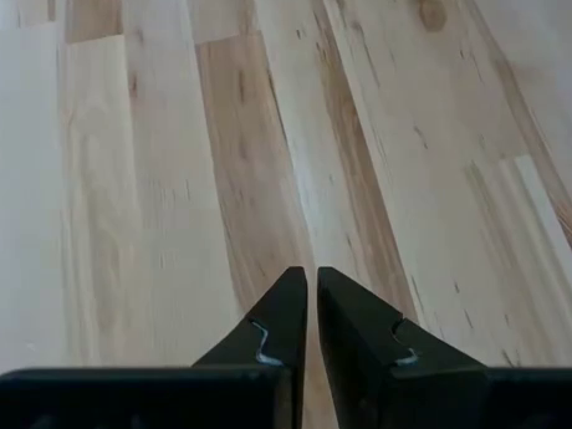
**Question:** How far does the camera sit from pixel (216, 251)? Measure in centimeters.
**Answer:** About 21.2 centimetres from the camera.

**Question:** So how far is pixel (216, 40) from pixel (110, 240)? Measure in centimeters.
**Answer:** roughly 14.1 centimetres

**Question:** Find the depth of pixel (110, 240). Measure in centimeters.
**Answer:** Depth: 21.5 centimetres.

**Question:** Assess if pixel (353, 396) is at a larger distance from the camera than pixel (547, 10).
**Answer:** No

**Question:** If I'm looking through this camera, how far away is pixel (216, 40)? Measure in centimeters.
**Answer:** Around 25.6 centimetres.

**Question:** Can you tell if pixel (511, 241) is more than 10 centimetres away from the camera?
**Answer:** Yes

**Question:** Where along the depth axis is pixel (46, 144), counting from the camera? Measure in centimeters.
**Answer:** I'd estimate 23.4 centimetres.

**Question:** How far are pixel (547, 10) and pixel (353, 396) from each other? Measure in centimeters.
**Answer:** Around 29.2 centimetres, point to point.

